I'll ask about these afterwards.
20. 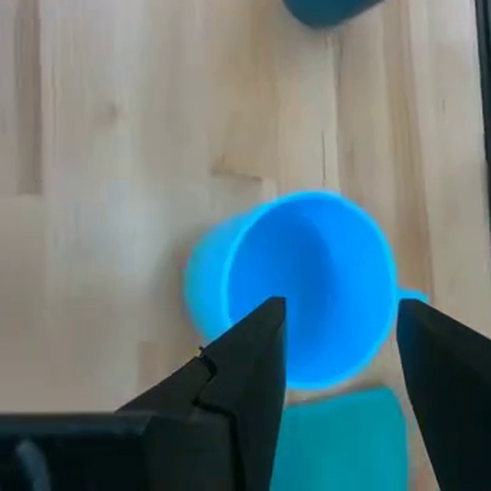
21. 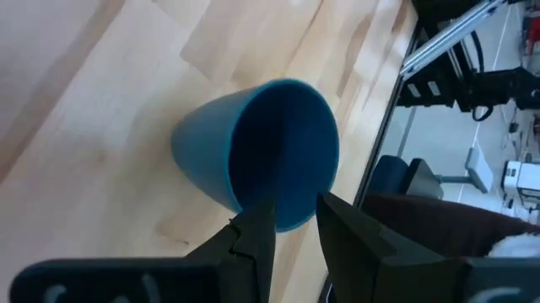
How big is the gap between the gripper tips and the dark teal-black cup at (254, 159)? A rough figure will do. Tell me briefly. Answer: Close to 4 in.
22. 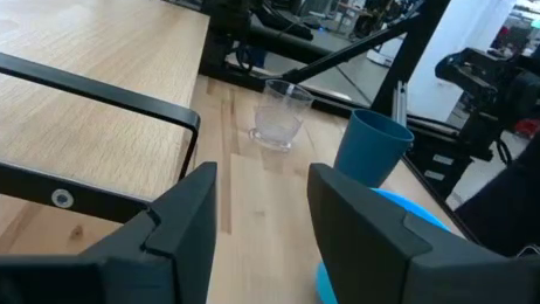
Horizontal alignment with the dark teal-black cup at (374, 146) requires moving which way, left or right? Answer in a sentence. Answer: That's right.
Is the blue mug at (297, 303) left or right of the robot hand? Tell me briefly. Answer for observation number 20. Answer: From what I can see, left.
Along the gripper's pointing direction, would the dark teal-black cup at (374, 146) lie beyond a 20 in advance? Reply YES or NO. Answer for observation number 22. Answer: NO
